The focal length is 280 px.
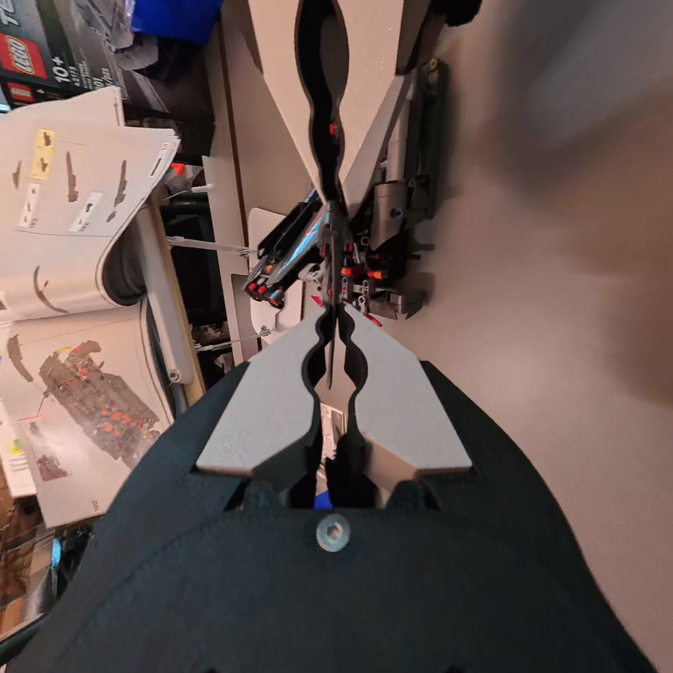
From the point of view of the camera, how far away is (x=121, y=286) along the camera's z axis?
298mm

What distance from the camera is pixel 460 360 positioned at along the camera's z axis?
0.241 meters

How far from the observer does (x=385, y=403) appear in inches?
3.12

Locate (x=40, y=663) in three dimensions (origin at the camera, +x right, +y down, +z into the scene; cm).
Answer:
(-4.1, 4.5, 3.9)

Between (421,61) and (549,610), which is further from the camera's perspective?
(421,61)

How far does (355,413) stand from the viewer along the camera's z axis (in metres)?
0.076

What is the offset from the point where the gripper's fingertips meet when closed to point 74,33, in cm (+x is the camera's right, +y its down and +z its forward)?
(-35.0, -38.9, 22.5)

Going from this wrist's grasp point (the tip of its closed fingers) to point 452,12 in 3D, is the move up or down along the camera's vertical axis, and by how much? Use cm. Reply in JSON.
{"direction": "up", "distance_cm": 10.3}

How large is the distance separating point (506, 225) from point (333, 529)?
8.43 inches

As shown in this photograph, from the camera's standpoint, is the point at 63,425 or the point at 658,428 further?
the point at 63,425

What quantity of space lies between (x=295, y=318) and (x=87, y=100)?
0.348m

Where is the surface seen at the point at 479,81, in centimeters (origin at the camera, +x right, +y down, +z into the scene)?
(9.4, -16.8, 18.6)

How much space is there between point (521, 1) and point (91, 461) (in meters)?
0.555

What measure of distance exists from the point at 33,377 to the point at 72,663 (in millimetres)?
424

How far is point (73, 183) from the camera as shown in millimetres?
322

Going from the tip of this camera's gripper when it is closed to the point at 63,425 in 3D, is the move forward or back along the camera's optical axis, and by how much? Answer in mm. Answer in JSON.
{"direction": "forward", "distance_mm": 177}

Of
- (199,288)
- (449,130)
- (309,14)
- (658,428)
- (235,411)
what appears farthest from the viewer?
(199,288)

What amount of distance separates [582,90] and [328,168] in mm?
145

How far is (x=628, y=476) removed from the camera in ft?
0.568

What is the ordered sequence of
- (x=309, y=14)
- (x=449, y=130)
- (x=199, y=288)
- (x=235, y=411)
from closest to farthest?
(x=235, y=411), (x=309, y=14), (x=449, y=130), (x=199, y=288)

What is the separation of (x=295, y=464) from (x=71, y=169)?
0.449 metres

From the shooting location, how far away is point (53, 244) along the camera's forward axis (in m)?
0.300

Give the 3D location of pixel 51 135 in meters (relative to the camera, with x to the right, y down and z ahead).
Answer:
(-0.332, -0.234, 0.329)

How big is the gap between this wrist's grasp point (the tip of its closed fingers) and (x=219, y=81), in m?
0.530

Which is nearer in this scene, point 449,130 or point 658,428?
point 658,428

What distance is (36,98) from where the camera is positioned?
0.371 m

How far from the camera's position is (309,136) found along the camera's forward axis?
12.6cm
